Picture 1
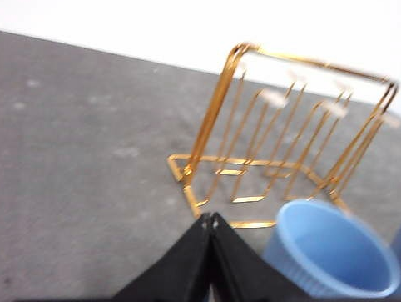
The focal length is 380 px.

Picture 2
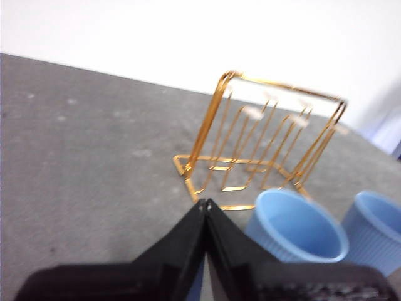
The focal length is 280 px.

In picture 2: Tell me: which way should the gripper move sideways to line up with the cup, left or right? right
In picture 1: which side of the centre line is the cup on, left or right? right
